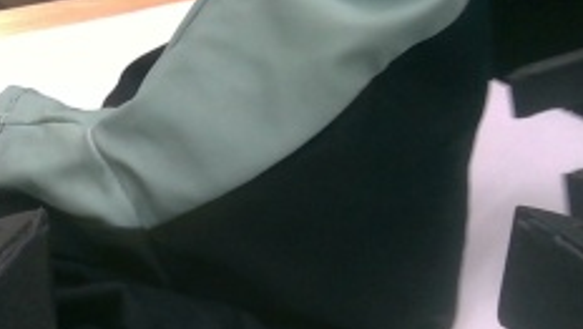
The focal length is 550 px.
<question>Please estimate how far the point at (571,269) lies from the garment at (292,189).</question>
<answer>3.9 in</answer>
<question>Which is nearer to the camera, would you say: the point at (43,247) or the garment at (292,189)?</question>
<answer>The point at (43,247)</answer>
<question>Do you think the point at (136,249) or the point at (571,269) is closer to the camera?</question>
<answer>The point at (571,269)</answer>
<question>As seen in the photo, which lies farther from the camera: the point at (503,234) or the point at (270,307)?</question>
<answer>The point at (503,234)</answer>
